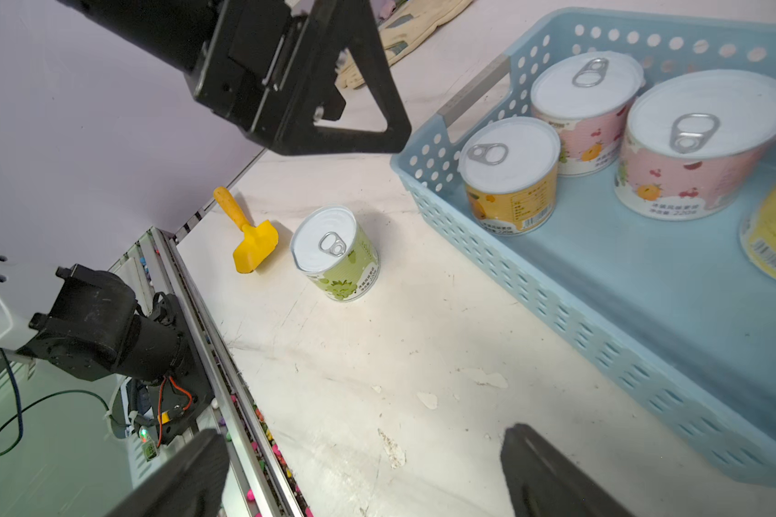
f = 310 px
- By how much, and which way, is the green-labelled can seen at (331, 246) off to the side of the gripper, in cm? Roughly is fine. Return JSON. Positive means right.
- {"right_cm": -3}
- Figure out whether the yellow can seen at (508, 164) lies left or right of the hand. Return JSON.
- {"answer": "right"}
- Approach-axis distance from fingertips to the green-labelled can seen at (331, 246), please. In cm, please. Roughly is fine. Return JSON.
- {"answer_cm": 21}
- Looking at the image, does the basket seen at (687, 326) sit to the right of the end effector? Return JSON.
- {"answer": true}
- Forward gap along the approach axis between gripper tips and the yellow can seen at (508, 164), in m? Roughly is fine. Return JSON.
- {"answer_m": 0.20}
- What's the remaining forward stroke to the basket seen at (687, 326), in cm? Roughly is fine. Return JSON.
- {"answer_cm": 10}
